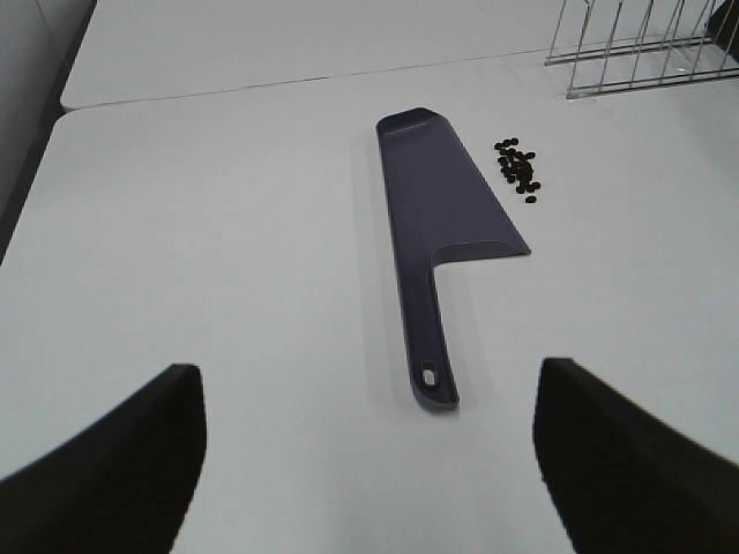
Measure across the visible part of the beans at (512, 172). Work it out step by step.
Actual size ≈ 2.9 cm
Opposite edges: (502, 175), (532, 167)
Apparent size = √((532 − 502)² + (175 − 167)²) = 31 px
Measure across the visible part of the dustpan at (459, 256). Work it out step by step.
Actual size ≈ 10.8 cm
Opposite edges: (395, 265), (528, 247)
Apparent size = √((528 − 395)² + (265 − 247)²) = 134 px
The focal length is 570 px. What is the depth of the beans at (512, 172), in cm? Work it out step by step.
Distance from the camera = focal length × actual size ÷ apparent size = 570 × 2.9 ÷ 31 = 53.3 cm
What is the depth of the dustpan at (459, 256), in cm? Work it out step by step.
Distance from the camera = focal length × actual size ÷ apparent size = 570 × 10.8 ÷ 134 = 45.9 cm
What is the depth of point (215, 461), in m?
0.362
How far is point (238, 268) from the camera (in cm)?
46.5
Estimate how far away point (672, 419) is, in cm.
36.3
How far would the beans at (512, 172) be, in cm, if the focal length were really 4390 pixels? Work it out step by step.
Distance from the camera = focal length × actual size ÷ apparent size = 4390 × 2.9 ÷ 31 = 410.7 cm
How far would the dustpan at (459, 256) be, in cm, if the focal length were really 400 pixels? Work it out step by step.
Distance from the camera = focal length × actual size ÷ apparent size = 400 × 10.8 ÷ 134 = 32.2 cm
